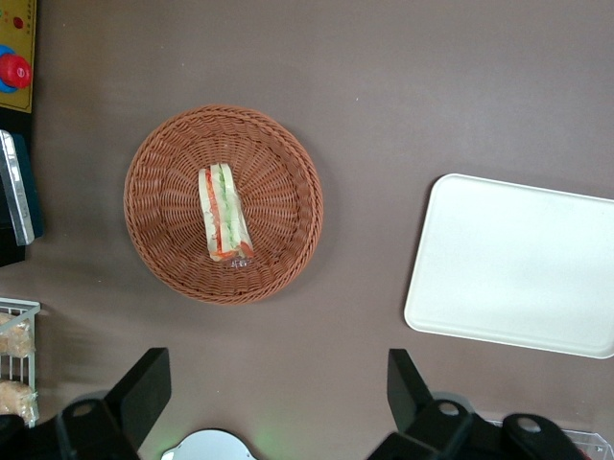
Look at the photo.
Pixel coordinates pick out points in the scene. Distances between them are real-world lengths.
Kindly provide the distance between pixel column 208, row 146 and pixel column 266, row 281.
224 millimetres

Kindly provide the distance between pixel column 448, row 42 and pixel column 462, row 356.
506 millimetres

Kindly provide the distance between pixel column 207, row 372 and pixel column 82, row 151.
420 millimetres

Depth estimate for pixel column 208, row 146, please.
563 millimetres

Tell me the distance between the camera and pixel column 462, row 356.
639 millimetres

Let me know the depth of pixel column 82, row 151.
580 millimetres

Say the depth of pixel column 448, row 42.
541 millimetres

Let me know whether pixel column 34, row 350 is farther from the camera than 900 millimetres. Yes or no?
No

